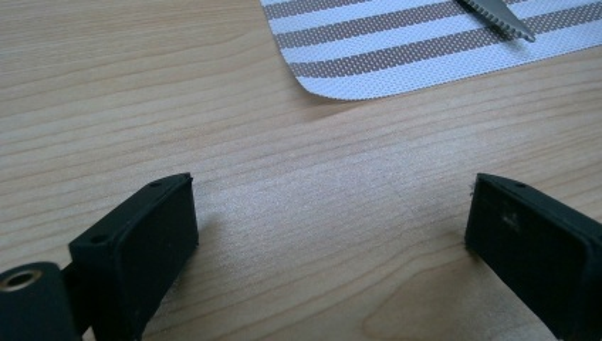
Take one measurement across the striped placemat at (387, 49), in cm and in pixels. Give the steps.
Real size: about 13.9 cm
Edges: (280, 49), (582, 49)
Size in the image = 582 - 280 = 302 px
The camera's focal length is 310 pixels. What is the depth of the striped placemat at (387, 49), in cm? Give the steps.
Depth = focal length * real size / size in the image = 310 * 13.9 / 302 = 14.3 cm
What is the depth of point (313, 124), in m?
0.119
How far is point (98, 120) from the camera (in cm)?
11.8
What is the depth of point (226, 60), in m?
0.134
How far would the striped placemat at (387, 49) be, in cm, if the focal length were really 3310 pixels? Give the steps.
Depth = focal length * real size / size in the image = 3310 * 13.9 / 302 = 152.3 cm
